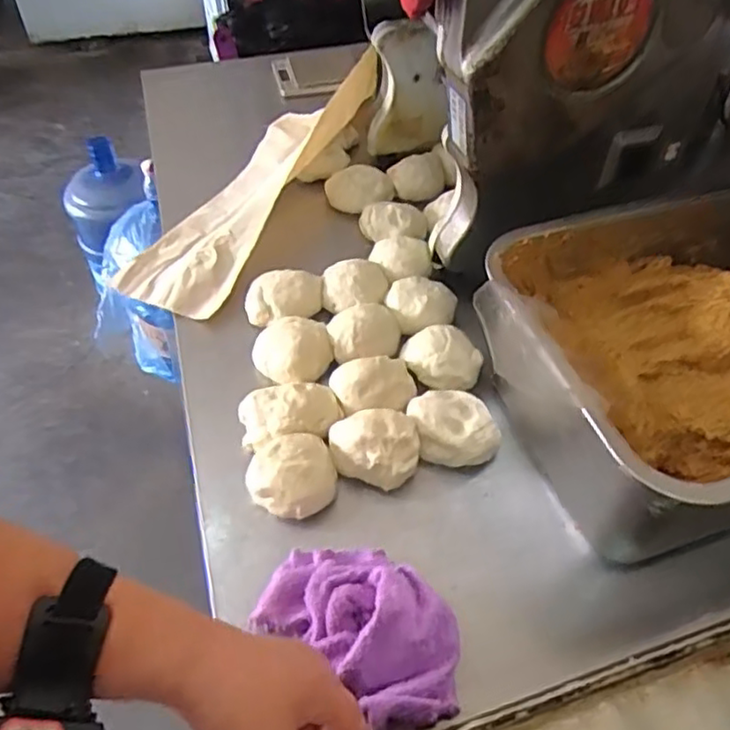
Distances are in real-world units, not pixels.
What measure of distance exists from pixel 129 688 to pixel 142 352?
135.0 cm

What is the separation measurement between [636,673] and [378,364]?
0.311 m

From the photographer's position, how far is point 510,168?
60.6 cm

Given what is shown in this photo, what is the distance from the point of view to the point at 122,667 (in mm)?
338

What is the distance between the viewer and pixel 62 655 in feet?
1.114

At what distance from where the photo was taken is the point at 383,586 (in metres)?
0.472

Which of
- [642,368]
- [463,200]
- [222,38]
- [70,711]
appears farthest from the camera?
[222,38]

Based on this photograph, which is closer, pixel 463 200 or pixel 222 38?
pixel 463 200

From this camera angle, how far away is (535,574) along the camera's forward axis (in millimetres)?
539

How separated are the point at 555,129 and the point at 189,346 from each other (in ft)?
1.357

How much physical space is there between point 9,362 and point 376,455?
55.53 inches

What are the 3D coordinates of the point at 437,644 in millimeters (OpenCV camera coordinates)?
(49, 189, 466)

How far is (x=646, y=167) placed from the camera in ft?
2.218

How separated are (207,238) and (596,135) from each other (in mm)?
428

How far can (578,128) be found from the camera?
1.927 ft

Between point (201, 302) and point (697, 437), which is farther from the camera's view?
point (201, 302)

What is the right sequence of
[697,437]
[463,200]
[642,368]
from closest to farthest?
[697,437] < [642,368] < [463,200]

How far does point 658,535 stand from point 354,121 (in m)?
0.644

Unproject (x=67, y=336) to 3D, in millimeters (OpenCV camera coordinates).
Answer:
(-765, -75, 1722)

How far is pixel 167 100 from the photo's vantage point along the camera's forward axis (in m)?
1.097

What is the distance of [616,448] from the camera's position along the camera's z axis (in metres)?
0.426

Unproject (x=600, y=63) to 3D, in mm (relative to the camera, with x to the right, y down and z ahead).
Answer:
(195, -249, 544)

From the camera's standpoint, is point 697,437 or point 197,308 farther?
point 197,308
